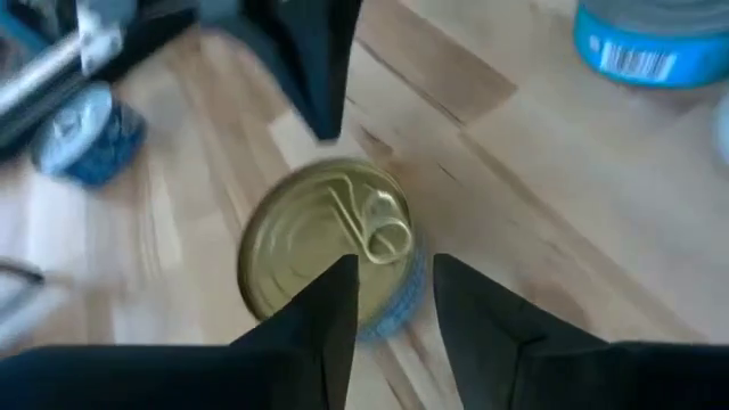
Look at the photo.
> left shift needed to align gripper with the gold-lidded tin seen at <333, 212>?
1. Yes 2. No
1
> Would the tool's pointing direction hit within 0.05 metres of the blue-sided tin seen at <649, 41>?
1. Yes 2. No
2
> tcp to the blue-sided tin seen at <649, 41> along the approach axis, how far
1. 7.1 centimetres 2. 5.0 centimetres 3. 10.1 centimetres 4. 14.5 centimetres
1
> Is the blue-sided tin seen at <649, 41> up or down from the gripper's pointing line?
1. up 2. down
1
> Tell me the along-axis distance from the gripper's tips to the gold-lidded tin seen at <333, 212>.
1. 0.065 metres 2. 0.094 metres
1
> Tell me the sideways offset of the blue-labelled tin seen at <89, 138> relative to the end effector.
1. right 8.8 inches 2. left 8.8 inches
2
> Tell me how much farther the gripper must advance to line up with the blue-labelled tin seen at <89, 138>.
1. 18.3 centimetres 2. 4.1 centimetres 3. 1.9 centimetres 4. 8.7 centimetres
1
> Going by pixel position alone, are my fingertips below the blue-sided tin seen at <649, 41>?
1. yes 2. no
1
